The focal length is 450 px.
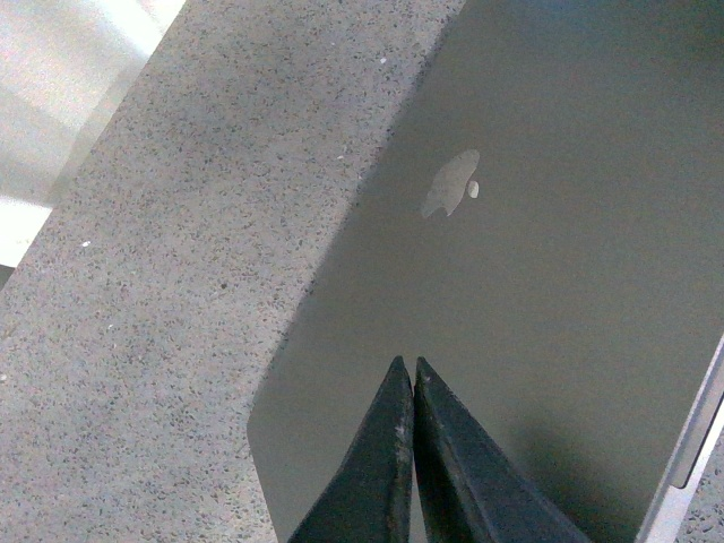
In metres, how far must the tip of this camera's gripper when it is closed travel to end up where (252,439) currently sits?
0.186

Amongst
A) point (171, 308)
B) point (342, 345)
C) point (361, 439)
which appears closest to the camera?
point (361, 439)

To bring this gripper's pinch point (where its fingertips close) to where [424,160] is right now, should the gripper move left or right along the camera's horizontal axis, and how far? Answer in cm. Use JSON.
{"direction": "right", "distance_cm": 2.9}

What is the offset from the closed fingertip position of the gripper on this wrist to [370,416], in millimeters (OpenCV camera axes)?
(-7, 2, -25)

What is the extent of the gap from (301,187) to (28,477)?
25.9 centimetres

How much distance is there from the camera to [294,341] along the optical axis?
26.2 centimetres

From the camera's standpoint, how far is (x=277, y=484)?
251 millimetres

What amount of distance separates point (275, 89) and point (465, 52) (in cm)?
13.0

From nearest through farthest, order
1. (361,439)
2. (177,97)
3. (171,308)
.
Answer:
(361,439) < (171,308) < (177,97)

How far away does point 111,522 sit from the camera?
0.271m

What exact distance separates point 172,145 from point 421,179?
18.6cm

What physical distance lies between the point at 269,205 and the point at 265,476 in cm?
16.5

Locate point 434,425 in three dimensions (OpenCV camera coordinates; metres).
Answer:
(0.012, 0.025, 0.076)

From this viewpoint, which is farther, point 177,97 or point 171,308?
point 177,97

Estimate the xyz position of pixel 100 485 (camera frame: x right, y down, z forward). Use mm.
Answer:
(-163, 129, 278)

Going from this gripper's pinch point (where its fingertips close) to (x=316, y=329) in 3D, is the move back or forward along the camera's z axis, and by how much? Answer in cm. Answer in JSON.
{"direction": "forward", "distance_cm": 16.0}

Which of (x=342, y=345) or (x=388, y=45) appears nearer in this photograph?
(x=342, y=345)

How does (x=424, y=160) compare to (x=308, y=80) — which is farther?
(x=308, y=80)

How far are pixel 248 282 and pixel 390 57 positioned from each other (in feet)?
0.577

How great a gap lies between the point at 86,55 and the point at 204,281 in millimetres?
194

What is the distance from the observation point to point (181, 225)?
1.007 ft

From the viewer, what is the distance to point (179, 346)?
0.287m

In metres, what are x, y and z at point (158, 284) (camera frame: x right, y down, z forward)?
(-0.135, 0.004, 0.301)

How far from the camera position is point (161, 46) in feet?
1.139

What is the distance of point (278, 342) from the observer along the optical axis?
27.2 centimetres

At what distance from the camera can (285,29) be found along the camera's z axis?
0.324 m

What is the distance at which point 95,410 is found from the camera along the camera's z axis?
29.1 cm
